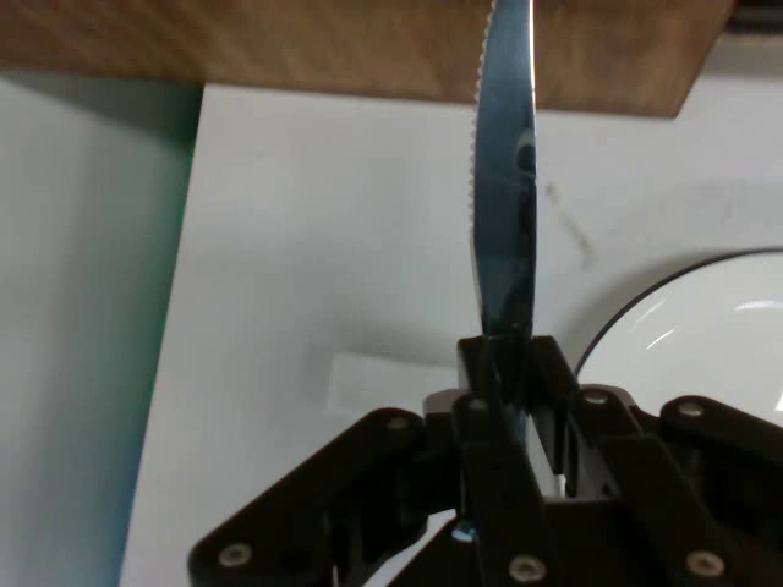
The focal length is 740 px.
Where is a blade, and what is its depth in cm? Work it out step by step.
Position in the image: (504, 164)
Edge pixels: (474, 167), (535, 167)
Apparent span = 535 - 474 = 61 px
Physical span ~ 1.4 cm
Distance from the camera = focal length * physical span / apparent span = 740 * 1.4 / 61 = 17.0 cm
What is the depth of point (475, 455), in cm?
12.1
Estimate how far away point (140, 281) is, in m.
0.593
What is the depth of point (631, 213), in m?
0.368
